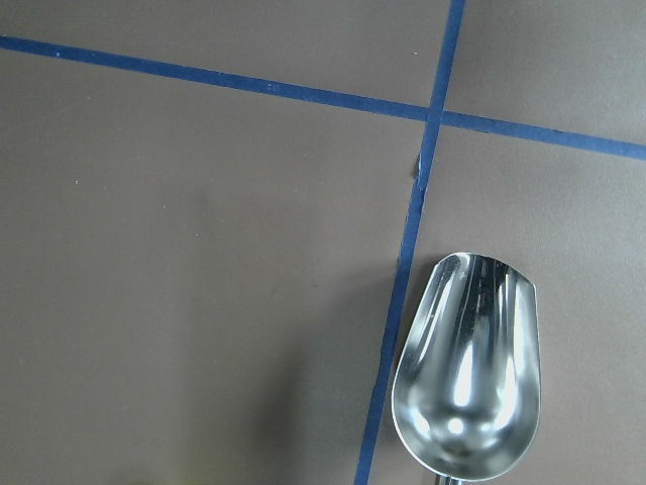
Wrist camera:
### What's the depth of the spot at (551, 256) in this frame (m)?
About 0.339 m.

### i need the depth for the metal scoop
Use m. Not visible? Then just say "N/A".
The depth is 0.327 m.

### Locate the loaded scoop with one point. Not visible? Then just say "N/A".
N/A

